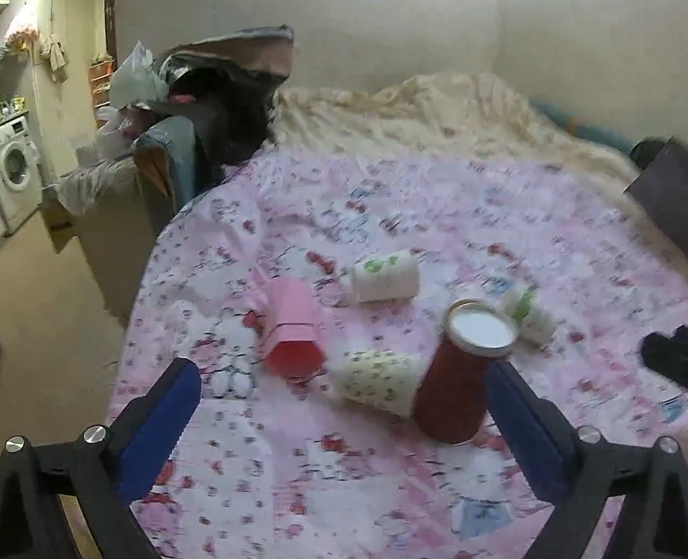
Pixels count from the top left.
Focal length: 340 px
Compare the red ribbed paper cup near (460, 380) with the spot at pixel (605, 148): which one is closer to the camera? the red ribbed paper cup near (460, 380)
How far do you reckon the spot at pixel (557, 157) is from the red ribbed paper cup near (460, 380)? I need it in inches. approx. 44.9 in
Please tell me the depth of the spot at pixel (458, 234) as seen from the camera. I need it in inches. approx. 24.2 in
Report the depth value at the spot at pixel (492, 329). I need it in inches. approx. 10.2 in
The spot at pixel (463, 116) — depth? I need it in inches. approx. 52.7 in
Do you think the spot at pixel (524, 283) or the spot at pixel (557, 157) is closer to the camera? the spot at pixel (524, 283)
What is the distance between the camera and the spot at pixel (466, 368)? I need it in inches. approx. 10.0 in
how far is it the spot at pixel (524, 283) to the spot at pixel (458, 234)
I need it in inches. approx. 6.6 in
